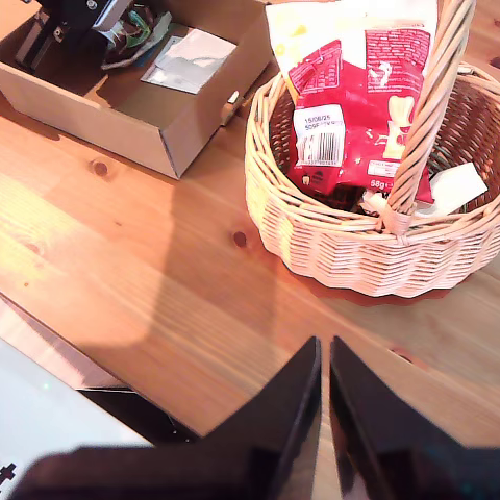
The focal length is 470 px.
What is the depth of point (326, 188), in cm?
33.8
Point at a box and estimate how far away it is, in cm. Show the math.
Pixel: (175, 125)
Edge pixels: (0, 89), (248, 89)
Size in the image = 248 - 0 = 248 px
True size ~ 23.8 cm
Distance = focal length * true size / size in the image = 470 * 23.8 / 248 = 45.1 cm
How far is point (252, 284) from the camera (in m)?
0.409
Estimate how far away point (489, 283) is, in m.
0.421
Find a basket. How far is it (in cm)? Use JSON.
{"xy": [404, 254], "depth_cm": 31.4}
